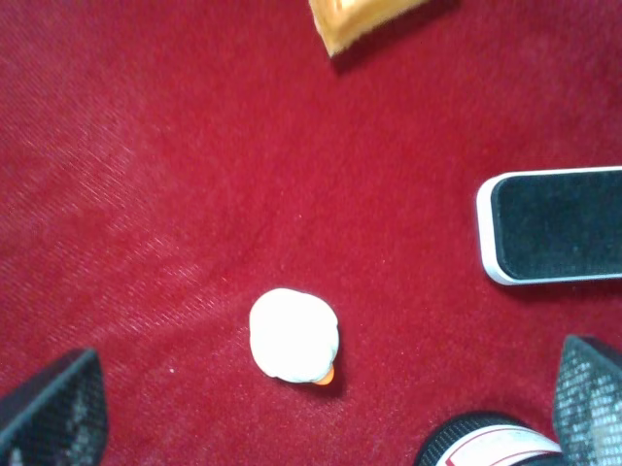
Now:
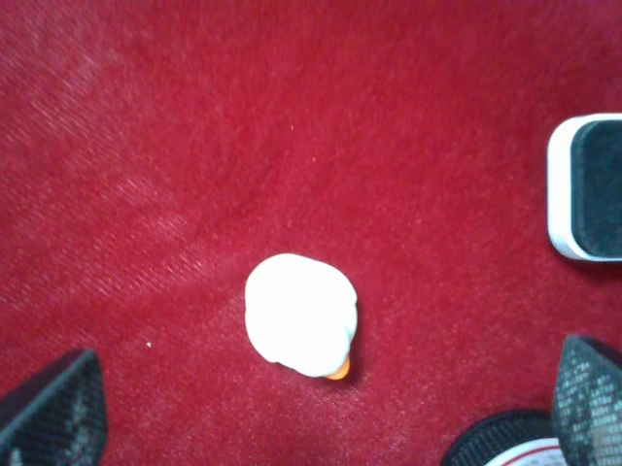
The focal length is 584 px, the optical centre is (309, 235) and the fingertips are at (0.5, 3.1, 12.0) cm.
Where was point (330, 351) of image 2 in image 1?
[318, 359]
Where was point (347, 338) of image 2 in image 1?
[331, 352]
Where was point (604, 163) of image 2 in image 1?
[516, 207]
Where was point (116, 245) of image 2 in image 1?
[145, 290]
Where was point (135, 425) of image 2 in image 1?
[160, 441]
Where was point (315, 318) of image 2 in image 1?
[305, 334]
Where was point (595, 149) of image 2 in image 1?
[508, 197]
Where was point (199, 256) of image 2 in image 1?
[212, 296]
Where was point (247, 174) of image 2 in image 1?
[248, 230]
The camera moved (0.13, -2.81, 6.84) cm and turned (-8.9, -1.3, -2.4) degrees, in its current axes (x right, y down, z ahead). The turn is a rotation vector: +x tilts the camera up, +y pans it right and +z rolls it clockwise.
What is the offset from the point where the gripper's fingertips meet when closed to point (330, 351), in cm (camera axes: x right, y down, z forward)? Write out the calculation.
Same point in image 1: (318, 359)
Lens distortion: small
Without the rotation = (318, 359) rotated by (8.9, 1.3, 2.4) degrees = (328, 267)
Disparity in y = 267 - 351 = -84 px
Pixels from centre = 267 - 235 = 32 px
Depth = (focal length × move down - pixels from centre × move ahead) / disparity = (584 × (-2.81) - 32 × 6.84) / (-84) = (-1641.04 - 218.88) / (-84) = -1859.92 / (-84) = 22.1 cm
Right of the camera = (x - centre x) × depth / focal length = (330 - 309) × 22.1 / 584 = 0.8 cm
Down from the camera = (y - centre y) × depth / focal length = (351 - 235) × 22.1 / 584 = 4.4 cm
Offset = (right, down, depth) - fingertips = (0.8, 4.4, 22.1) - (0.5, 3.1, 12.0) = (0.3, 1.3, 10.1) cm
If I closed now, would that point be between the fingertips? no
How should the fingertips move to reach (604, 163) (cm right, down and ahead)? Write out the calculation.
Same point in image 1: (516, 207)
Lens distortion: small
Without the rotation = (516, 207) rotated by (8.9, 1.3, 2.4) degrees = (538, 123)
Disparity in x = 538 - 604 = -66 px
Pixels from centre = 538 - 309 = 229 px
Depth = (focal length × move right - pixels from centre × move ahead) / disparity = (584 × 0.13 - 229 × 6.84) / (-66) = (75.92 - 1566.36) / (-66) = -1490.44 / (-66) = 22.6 cm
Right of the camera ≈ 11.2 cm
Down from the camera ≈ -2.8 cm
Offset = (right, down, depth) - fingertips = (11.2, -2.8, 22.6) - (0.5, 3.1, 12.0) = (10.7, -5.9, 10.6) cm
If I closed now, would that point be between the fingertips? no
